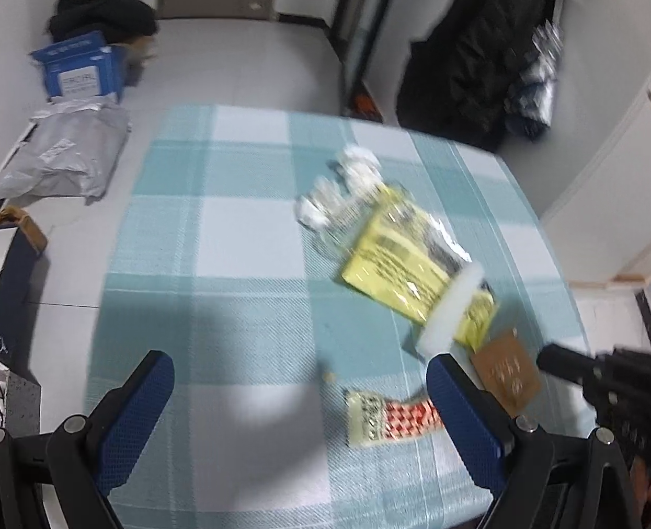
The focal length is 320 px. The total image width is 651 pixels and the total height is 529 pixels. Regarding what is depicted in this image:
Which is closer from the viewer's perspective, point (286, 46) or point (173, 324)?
point (173, 324)

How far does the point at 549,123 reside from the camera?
0.391 m

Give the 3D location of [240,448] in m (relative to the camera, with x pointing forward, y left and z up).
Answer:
(0.147, 0.043, -0.098)

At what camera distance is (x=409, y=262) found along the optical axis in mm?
226

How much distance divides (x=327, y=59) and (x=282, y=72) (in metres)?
0.372

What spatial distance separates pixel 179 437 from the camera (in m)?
0.140

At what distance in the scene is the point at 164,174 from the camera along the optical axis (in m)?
0.230

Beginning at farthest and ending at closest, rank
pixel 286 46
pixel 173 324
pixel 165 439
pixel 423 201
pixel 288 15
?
1. pixel 288 15
2. pixel 286 46
3. pixel 423 201
4. pixel 173 324
5. pixel 165 439

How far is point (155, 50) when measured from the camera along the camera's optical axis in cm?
114.3

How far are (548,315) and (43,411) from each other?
2.610 ft

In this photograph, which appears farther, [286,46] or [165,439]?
[286,46]

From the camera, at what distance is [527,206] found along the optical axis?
34.7 cm

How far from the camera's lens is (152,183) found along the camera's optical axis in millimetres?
223

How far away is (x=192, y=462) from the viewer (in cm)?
13.5

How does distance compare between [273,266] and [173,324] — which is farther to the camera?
[273,266]

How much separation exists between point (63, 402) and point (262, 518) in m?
0.554

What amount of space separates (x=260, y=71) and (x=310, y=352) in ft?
4.633

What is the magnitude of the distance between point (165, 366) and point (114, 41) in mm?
1172

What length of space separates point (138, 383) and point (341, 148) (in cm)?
27.6

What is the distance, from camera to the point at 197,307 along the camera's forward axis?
0.600ft

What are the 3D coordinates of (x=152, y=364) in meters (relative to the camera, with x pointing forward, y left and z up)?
(0.090, 0.055, -0.032)

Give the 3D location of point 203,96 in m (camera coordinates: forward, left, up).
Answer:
(1.026, 0.443, 0.634)

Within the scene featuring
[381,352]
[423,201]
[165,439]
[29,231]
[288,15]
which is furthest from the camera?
[288,15]
